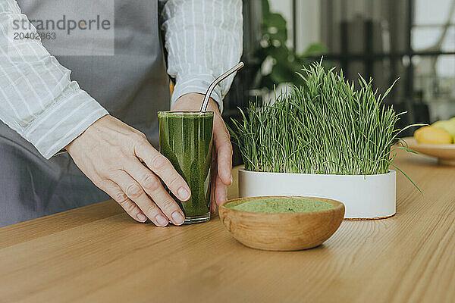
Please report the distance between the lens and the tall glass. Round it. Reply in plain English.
1.02 m or so.

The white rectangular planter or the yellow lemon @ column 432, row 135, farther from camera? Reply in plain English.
the yellow lemon

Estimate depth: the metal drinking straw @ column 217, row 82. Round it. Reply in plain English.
Depth: 1.04 m.

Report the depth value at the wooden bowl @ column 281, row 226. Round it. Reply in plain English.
Roughly 0.88 m.

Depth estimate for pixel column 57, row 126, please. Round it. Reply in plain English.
It's about 1.06 m away.

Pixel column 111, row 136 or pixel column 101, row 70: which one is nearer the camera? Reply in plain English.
The nearer one is pixel column 111, row 136.

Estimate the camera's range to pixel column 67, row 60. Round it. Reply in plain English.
Roughly 1.37 m.

